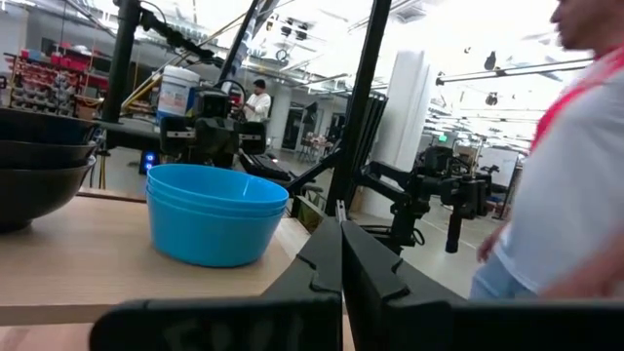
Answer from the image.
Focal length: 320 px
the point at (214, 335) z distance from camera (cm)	3.6
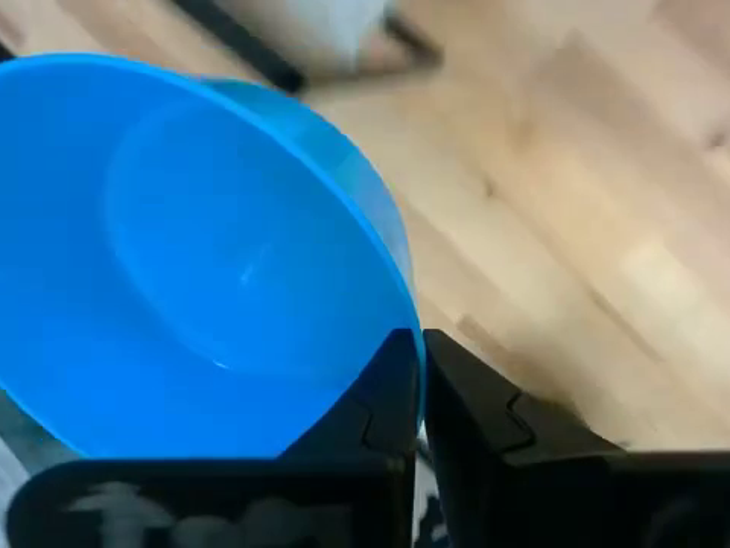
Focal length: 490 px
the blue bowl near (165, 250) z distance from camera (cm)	15.0
